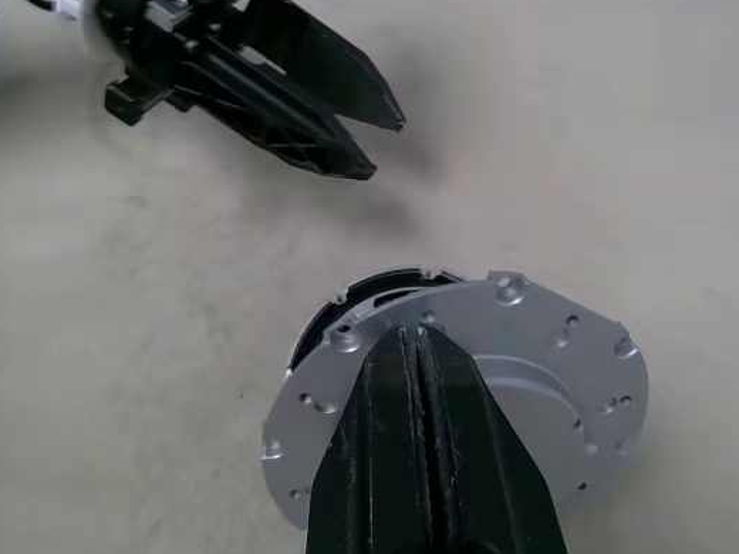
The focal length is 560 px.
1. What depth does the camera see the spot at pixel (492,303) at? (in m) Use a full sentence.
The spot at pixel (492,303) has a depth from the camera of 0.103 m.
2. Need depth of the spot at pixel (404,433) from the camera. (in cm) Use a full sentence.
The spot at pixel (404,433) lies at roughly 7.1 cm from the camera.
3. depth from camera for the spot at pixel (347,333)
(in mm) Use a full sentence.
The range from the camera to the spot at pixel (347,333) is 102 mm.
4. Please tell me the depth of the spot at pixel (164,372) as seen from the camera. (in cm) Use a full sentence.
The camera sees the spot at pixel (164,372) at a depth of 19.5 cm.
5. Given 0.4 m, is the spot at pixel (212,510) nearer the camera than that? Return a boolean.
true
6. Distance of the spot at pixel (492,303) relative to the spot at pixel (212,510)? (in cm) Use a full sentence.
Measured in 3D, the distance from the spot at pixel (212,510) to the spot at pixel (492,303) is 12.1 cm.
